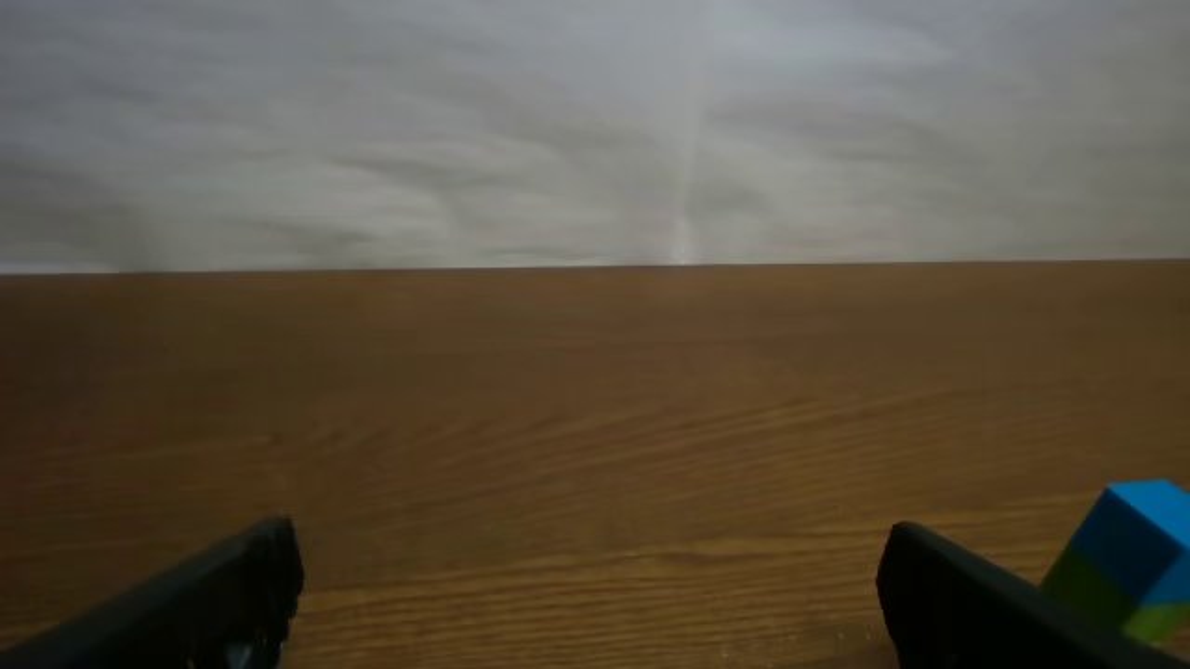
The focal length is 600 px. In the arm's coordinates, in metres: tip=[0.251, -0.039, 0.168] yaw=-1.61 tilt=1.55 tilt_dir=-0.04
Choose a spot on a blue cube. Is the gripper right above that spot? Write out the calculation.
Blue cube: pixel (1131, 536)
Going straight down, the gripper lands: below the picture
Gap right in the picture: about 0.166 m
Gap up in the picture: about 0.075 m
Picture right, in the arm's axes = (cos(yaw), sin(yaw)) = (cos(-1.61), sin(-1.61)) = (-0.039, -0.999)
Picture up, in the arm's axes = (-sin(yaw), cos(yaw)) = (0.999, -0.039)
Move = gap right * picture right + gap up * picture up = 0.166 * (-0.039, -0.999) + 0.075 * (0.999, -0.039) = (0.068, -0.169) m
Goal = tip + move = (0.251, -0.039) + (0.068, -0.169) = (0.319, -0.208) m
Length of the move = sqrt(0.068^2 + (-0.169)^2) = 0.182 m
Lined up (within 0.02 m)? 0.182 >= 0.02, so no
